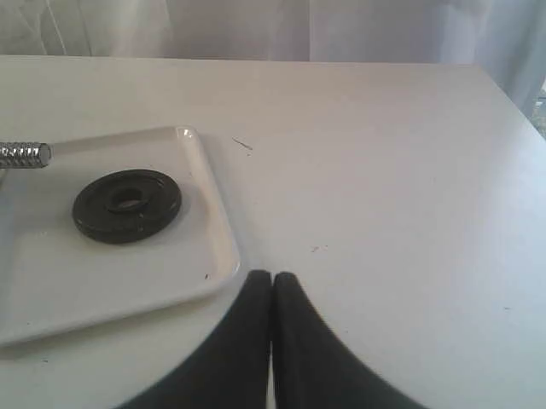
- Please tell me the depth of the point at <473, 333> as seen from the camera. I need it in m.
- 0.286 m
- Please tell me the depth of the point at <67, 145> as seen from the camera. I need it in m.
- 0.501 m
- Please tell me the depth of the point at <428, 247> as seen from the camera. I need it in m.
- 0.350 m
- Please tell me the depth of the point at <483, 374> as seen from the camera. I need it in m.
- 0.264 m
